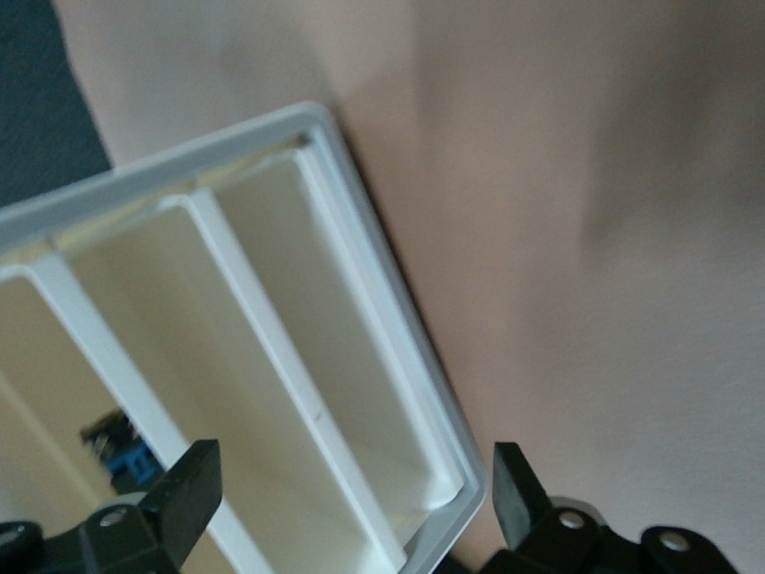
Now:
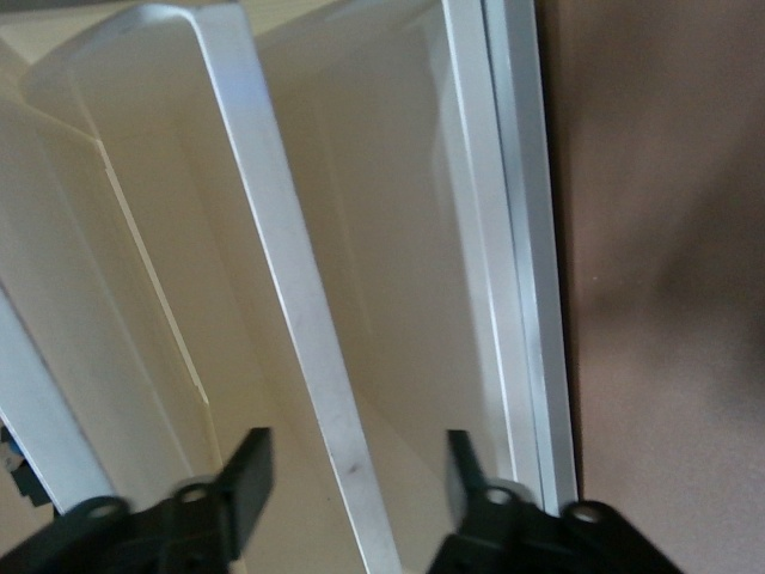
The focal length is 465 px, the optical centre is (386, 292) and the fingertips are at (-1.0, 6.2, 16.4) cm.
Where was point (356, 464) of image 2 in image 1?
[320, 413]
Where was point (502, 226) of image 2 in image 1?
[368, 264]
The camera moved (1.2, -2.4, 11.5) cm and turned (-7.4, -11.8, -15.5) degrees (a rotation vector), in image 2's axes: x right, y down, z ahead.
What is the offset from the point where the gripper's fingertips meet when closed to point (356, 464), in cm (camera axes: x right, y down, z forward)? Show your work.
Match in image 1: (320, 413)
Lens distortion: small
Without the rotation = (320, 413) rotated by (7.4, 11.8, 15.5) degrees = (395, 342)
Shift in y = 342 − 464 = -122 px
Pixels from centre = 342 − 292 = 50 px
Depth = (focal length × move down − pixels from centre × move ahead) ÷ shift = (465 × (-2.4) − 50 × 11.5) ÷ (-122) = (-1116 − 575) ÷ (-122) = -1691 ÷ (-122) = 13.9 cm
Right of the camera = (x − centre x) × depth ÷ focal length = (356 − 386) × 13.9 ÷ 465 = -0.9 cm
Down from the camera = (y − centre y) × depth ÷ focal length = (464 − 292) × 13.9 ÷ 465 = 5.1 cm
From the fingertips = (right, down, depth) − fingertips = (-0.9, 5.1, 13.9) − (-1.0, 6.2, 16.4) = (0.1, -1.1, -2.5) cm
Would closing now pinch that exact spot? maybe
